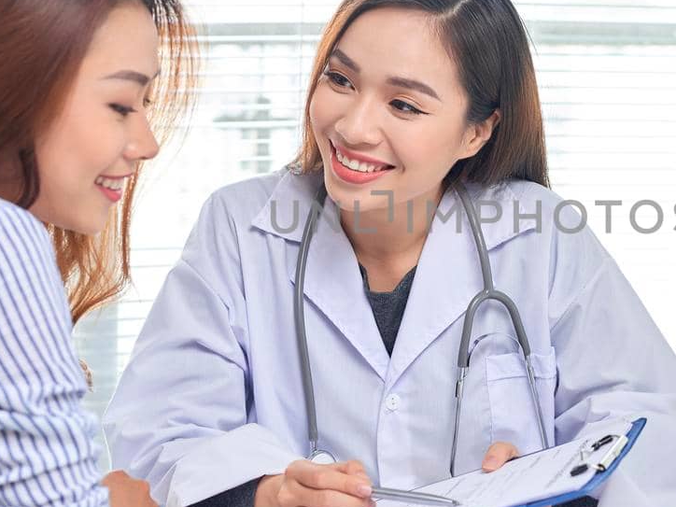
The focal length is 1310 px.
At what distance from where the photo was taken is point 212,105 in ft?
8.44

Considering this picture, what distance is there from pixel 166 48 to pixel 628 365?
675mm

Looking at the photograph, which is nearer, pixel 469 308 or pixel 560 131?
pixel 469 308

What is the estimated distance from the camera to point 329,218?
1735mm

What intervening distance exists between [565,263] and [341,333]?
0.31 meters

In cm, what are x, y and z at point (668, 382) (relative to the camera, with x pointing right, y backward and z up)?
(41, -159, -16)

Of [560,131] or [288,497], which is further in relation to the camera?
[560,131]

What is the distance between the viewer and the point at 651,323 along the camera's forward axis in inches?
64.8

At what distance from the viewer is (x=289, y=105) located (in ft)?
8.52

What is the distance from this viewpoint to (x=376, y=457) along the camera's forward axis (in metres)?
1.63

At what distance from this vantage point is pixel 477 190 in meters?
1.78

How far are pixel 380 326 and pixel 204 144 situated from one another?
3.24 ft

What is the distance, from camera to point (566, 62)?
2666 mm

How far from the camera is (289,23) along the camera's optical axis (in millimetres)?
2571

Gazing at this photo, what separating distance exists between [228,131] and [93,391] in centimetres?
56

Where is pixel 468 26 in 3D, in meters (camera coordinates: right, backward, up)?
(0.17, -1.68, 0.29)

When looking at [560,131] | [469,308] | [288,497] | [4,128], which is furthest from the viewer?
[560,131]

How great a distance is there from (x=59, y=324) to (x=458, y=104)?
2.51ft

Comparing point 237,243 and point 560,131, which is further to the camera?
point 560,131

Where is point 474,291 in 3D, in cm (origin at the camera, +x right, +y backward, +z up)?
(18, -167, -5)

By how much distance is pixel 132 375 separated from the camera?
159cm

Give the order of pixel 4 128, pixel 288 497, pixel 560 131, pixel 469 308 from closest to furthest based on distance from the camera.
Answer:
pixel 4 128 < pixel 288 497 < pixel 469 308 < pixel 560 131

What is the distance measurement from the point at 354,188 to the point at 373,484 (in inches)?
14.4
